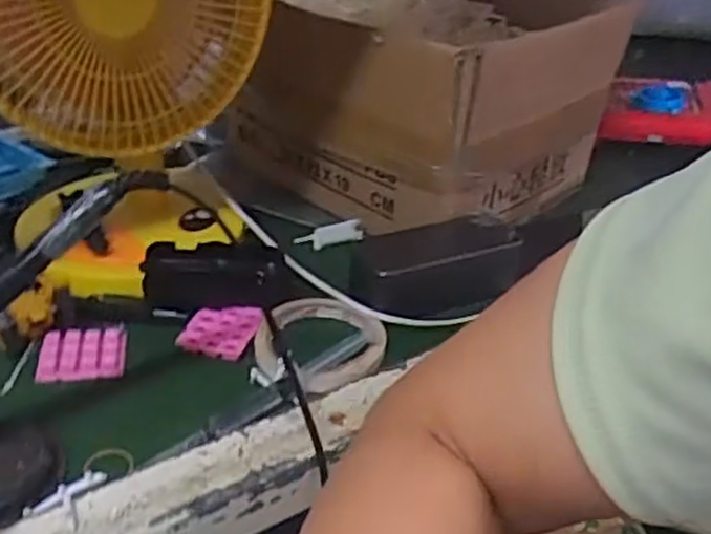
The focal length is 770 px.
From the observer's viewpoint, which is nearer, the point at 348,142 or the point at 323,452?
the point at 323,452

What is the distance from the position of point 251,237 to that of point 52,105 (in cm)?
20.3

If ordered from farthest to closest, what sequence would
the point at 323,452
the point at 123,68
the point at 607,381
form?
the point at 123,68 → the point at 323,452 → the point at 607,381

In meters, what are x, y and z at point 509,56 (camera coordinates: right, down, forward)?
(0.108, -0.149, 0.578)

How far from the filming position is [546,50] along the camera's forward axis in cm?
61.1

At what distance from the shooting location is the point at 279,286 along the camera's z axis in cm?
62.2

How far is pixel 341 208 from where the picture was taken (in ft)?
2.32

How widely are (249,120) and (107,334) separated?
0.30m

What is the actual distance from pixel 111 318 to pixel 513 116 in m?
0.35

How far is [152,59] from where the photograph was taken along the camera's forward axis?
1.790 feet

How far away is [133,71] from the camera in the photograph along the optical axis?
1.783 feet

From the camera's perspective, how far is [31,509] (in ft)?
1.34

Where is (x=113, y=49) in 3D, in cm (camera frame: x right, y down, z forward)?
(-16.5, -14.5, 52.9)

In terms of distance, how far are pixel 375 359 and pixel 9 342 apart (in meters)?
0.26

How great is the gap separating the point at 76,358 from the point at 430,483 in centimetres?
34.4

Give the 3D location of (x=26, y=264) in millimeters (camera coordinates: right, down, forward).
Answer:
(-166, 0, 380)

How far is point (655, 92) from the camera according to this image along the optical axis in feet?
2.88

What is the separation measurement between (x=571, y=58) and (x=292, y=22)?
0.23 meters

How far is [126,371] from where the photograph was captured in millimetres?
528

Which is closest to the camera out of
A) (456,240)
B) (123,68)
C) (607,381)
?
(607,381)

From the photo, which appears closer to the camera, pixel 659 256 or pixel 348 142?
pixel 659 256

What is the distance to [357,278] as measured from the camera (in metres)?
0.59

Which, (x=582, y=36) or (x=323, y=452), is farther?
(x=582, y=36)
